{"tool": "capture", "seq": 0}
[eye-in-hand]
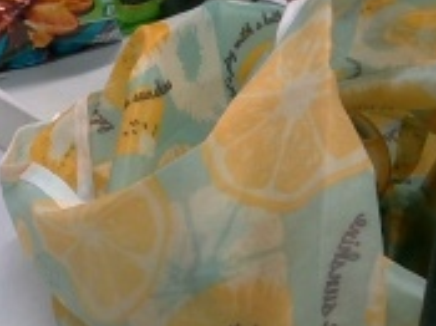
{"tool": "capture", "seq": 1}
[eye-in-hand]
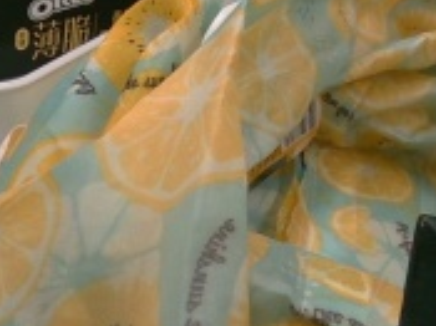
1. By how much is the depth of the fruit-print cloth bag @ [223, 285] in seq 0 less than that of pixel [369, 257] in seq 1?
11.3 cm.
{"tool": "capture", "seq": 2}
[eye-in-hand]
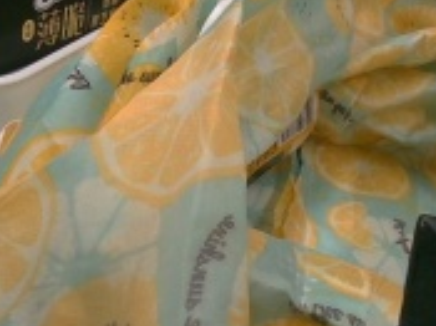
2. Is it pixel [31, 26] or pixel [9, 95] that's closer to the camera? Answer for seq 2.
Pixel [9, 95].
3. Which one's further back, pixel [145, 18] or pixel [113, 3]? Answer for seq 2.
Pixel [113, 3].
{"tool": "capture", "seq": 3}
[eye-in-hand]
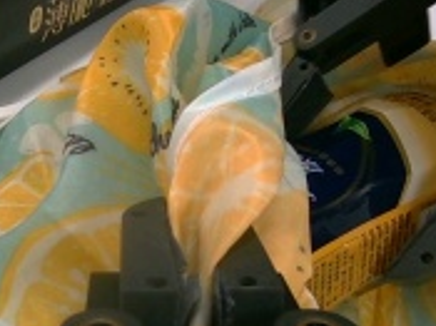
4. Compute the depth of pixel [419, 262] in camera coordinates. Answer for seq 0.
27.9 cm.
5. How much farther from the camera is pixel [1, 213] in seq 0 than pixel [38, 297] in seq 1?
13.0 cm.
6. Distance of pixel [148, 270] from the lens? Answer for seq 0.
13.5 cm.
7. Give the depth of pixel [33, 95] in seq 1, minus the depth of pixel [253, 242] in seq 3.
14.7 cm.
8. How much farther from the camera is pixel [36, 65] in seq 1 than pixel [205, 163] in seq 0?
16.2 cm.
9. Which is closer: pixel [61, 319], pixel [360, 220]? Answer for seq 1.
Pixel [61, 319].
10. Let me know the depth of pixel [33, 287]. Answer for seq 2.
11.4 cm.
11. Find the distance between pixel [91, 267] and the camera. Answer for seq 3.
10.6 cm.
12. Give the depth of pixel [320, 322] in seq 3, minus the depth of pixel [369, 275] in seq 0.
-4.1 cm.
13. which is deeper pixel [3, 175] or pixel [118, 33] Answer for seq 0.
Pixel [118, 33].
